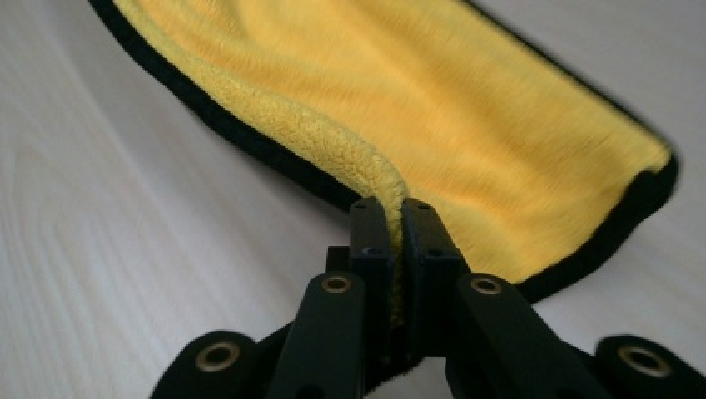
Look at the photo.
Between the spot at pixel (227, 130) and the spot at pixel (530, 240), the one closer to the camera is the spot at pixel (530, 240).
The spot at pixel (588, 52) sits 23.9cm from the camera.
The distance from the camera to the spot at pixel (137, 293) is 14.8cm.
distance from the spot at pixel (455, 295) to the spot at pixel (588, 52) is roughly 24.7cm
